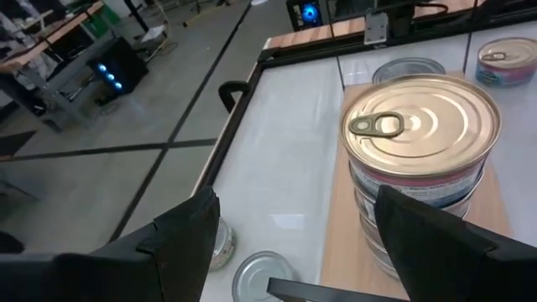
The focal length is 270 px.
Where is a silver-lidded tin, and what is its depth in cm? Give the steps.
Position in the image: (226, 242)
Opposite edges: (219, 268), (228, 226)
Apparent size = sqrt((228 - 219)^2 + (268 - 226)^2) = 43 px
Actual size ≈ 6.6 cm
Depth = focal length * actual size / apparent size = 270 * 6.6 / 43 = 41.4 cm
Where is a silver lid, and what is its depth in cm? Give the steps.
Position in the image: (265, 265)
Opposite edges: (234, 276), (294, 276)
Apparent size = 294 - 234 = 60 px
Actual size ≈ 8.6 cm
Depth = focal length * actual size / apparent size = 270 * 8.6 / 60 = 38.7 cm
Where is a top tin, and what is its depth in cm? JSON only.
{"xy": [420, 126], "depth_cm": 16.2}
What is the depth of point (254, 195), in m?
0.516
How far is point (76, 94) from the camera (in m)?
3.355
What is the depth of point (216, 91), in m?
2.723
